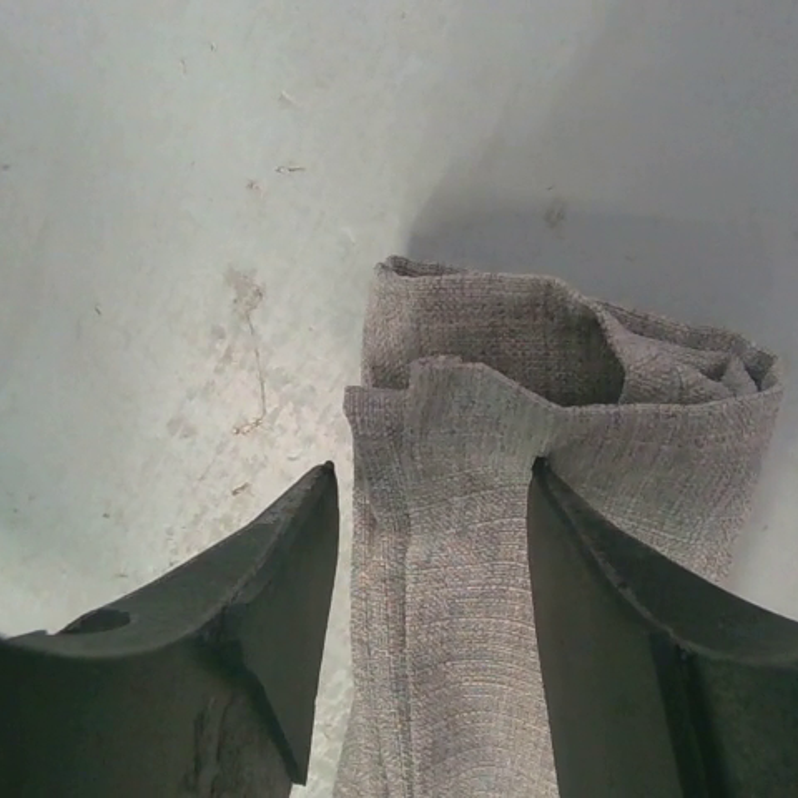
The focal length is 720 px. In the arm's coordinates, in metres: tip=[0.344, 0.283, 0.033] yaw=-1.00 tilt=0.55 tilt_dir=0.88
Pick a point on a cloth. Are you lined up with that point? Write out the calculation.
Cloth: at (522, 373)
Spot straight below the gripper: (430, 480)
Offset right in the image ≈ 0.018 m
Offset up in the image ≈ 0.023 m
Image right, in the arm's axes = (cos(yaw), sin(yaw)) = (cos(-1.00), sin(-1.00)) = (0.540, -0.841)
Image up, in the arm's axes = (-sin(yaw), cos(yaw)) = (0.841, 0.540)
Move = offset right · image right + offset up · image up = 0.018 · (0.540, -0.841) + 0.023 · (0.841, 0.540) = (0.029, -0.003) m
Target = tip + move = (0.344, 0.283) + (0.029, -0.003) = (0.373, 0.280) m
Length of the move = √(0.029² + (-0.003)²) = 0.029 m
Lined up (within 0.02 m)? 0.029 ≥ 0.02, so no
